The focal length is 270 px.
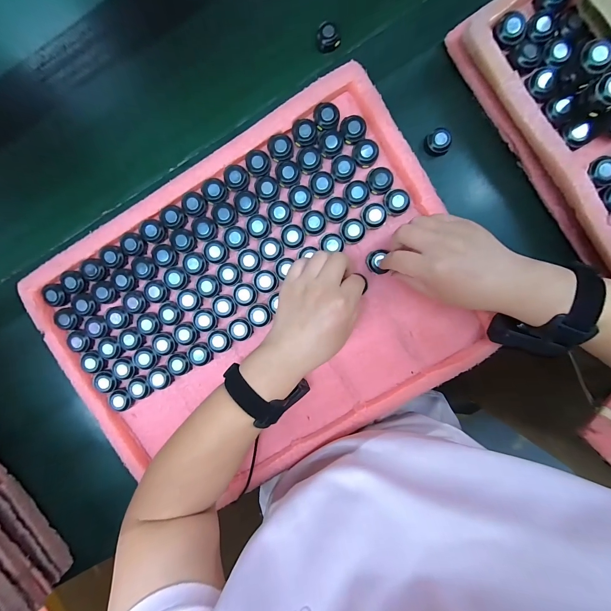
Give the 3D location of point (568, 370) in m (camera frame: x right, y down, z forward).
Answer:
(0.428, 0.107, 0.445)

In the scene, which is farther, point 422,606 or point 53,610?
point 53,610

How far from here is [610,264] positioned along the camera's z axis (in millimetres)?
298

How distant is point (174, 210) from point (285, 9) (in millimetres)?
294

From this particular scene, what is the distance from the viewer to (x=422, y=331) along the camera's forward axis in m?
0.339

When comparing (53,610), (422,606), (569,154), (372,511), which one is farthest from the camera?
(53,610)

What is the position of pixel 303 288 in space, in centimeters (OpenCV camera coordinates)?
(-0.2, -1.7, 27.0)

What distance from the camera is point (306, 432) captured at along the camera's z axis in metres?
0.358

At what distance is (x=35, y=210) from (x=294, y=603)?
533 mm

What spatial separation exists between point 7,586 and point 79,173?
0.520 meters

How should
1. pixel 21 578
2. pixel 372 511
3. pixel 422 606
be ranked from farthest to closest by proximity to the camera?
pixel 21 578 > pixel 372 511 > pixel 422 606

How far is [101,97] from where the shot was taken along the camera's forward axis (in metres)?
0.388

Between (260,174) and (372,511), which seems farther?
(260,174)

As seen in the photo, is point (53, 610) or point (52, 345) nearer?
point (52, 345)

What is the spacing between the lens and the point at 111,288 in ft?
1.144

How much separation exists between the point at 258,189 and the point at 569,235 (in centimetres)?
37.5

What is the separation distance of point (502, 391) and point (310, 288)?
77.2 cm

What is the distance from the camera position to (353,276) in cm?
28.0

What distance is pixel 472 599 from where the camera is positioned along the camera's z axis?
0.558 ft

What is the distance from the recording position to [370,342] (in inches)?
13.68

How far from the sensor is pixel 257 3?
1.156 feet

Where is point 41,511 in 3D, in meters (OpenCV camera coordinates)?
(-0.382, 0.297, 0.395)

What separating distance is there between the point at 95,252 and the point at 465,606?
0.473m
